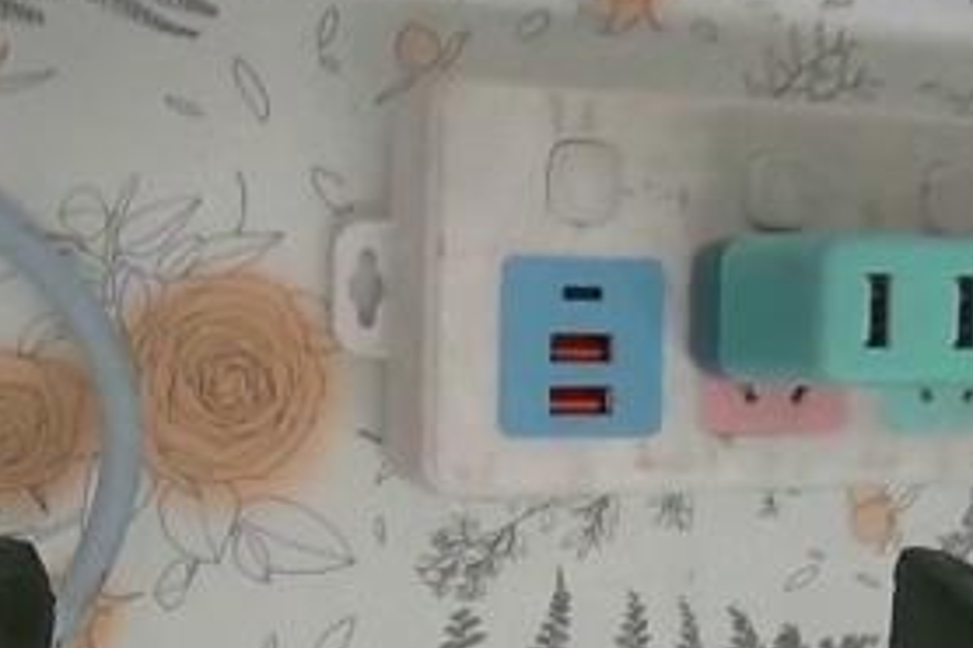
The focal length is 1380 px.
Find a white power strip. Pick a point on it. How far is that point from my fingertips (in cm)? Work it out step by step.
Where the fingertips would meet: pixel (463, 572), depth ≈ 14.9 cm
White power strip: pixel (509, 169), depth ≈ 25.4 cm
Forward = object depth - fingertip depth = 25.4 - 14.9 = 10.5 cm
Right of the fingertips ≈ 0.9 cm
Down from the fingertips ≈ -6.1 cm
Total distance = √(forward² + right² + down²) = √(10.5² + 0.9² + (-6.1)²) = 12.2 cm
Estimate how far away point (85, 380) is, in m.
0.26
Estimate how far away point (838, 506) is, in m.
0.32
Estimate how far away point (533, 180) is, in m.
0.26
